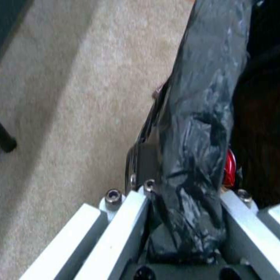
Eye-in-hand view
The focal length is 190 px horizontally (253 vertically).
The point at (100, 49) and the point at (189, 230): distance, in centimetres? about 55.3 centimetres
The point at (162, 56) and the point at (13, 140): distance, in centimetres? about 44.5 centimetres
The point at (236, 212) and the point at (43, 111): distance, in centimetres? about 48.3 centimetres
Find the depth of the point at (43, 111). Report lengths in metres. about 0.468 metres
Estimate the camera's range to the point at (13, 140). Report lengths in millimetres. about 422 millimetres
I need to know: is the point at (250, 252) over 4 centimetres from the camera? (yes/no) yes
